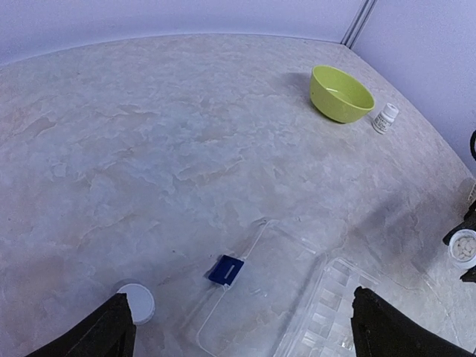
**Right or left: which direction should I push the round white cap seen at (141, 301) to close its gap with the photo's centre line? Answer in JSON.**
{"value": "right"}

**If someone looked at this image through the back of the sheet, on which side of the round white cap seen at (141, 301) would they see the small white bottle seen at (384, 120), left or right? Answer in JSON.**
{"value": "left"}

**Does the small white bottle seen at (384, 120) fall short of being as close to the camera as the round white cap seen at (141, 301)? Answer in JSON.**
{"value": "yes"}

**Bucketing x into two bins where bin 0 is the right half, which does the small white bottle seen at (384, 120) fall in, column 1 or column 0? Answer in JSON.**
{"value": "column 0"}

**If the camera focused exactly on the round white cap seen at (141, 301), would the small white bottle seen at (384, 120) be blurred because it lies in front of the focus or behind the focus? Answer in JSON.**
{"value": "behind the focus"}

